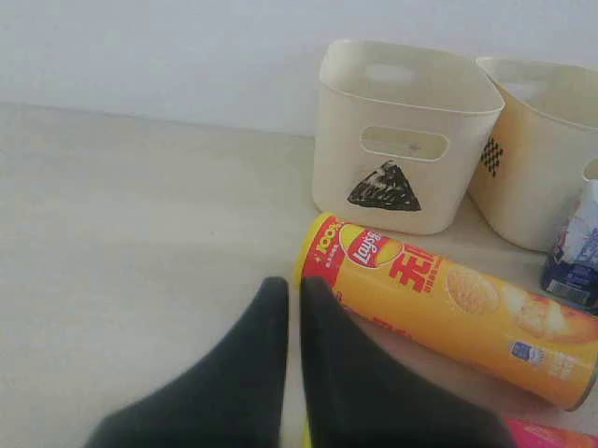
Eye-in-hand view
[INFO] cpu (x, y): not found
[INFO] the yellow tube at (448,308) z distance from camera: 12.8 in
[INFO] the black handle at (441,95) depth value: can't see any black handle
